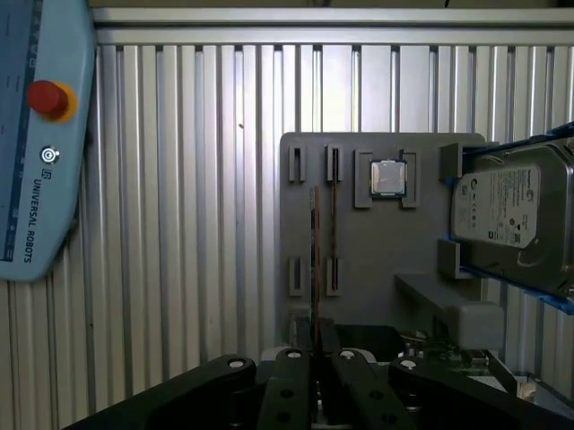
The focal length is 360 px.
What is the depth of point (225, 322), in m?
0.367
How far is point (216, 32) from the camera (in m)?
0.350
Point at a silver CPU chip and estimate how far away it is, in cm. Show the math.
Location: (387, 172)
Opposite edges: (388, 159), (388, 195)
Size in the image = 195 - 159 = 36 px
True size ≈ 3.4 cm
Distance = focal length · true size / size in the image = 360 · 3.4 / 36 = 34.0 cm
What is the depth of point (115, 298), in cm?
36.3
